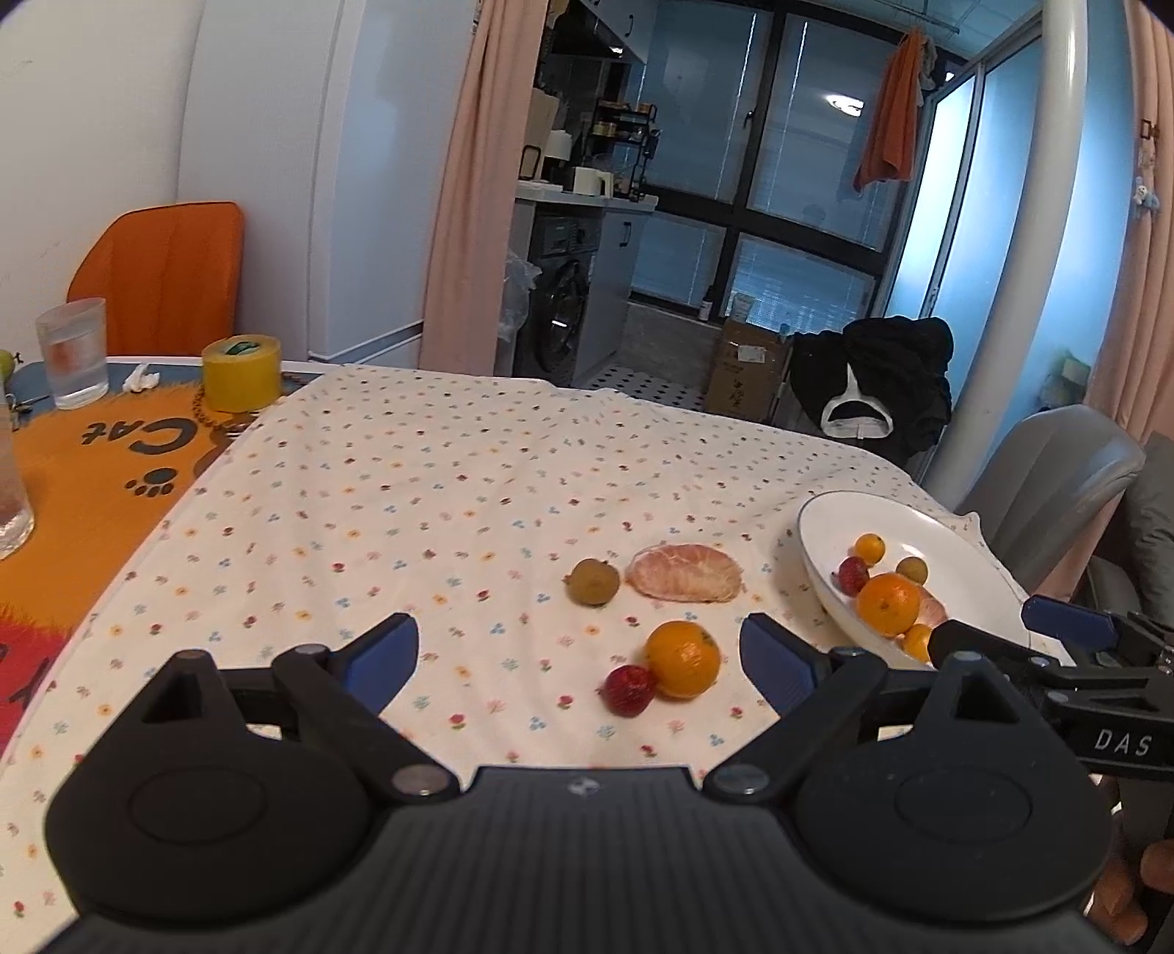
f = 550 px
**If this image were mirrored left-to-right, would the yellow tape roll then be to the left or right of the small red fruit at (629,690)? Answer in JSON.**
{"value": "right"}

**To photograph it on a seamless paper sweep, which of the yellow tape roll or the small red fruit at (629,690) would need the shorter sheet? Answer in JSON.**
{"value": "the small red fruit"}

**Using a camera frame where z increases straight out from the lens, is the z value of the small red fruit at (629,690) smaller than that of the yellow tape roll? Answer in JSON.**
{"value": "yes"}

**Trimming the picture from its right side, which would disappear sooner: the green-brown fruit at (593,580) or the yellow tape roll? Answer in JSON.**
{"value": "the green-brown fruit"}

**In a largest-first ranking, would it be wrong to place the yellow tape roll behind the green-brown fruit at (593,580)? Answer in JSON.**
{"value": "yes"}

**In 'the small red fruit at (629,690) is ___ the camera than the yellow tape roll', which phrase, farther from or closer to, would make the sentence wrong? Answer in JSON.**
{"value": "farther from"}

